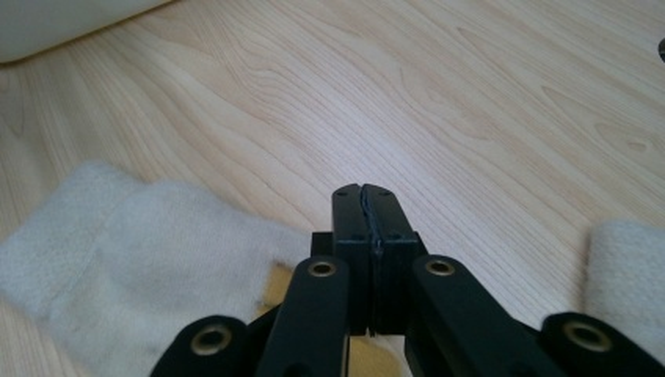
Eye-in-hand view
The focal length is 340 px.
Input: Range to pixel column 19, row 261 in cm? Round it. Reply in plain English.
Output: It's 17cm away.
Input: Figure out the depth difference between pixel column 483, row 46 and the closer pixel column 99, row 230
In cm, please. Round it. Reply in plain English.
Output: Depth difference is 8cm.
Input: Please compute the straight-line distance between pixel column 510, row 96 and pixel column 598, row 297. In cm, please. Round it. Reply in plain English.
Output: Around 13cm, point to point.
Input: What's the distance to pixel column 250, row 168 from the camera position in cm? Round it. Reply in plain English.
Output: It's roughly 20cm from the lens.
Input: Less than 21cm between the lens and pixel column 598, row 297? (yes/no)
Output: Yes.
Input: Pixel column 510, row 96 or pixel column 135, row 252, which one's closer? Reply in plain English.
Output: Looks like pixel column 135, row 252.
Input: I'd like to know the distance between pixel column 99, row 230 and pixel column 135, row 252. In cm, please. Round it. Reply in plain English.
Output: The distance is about 3cm.
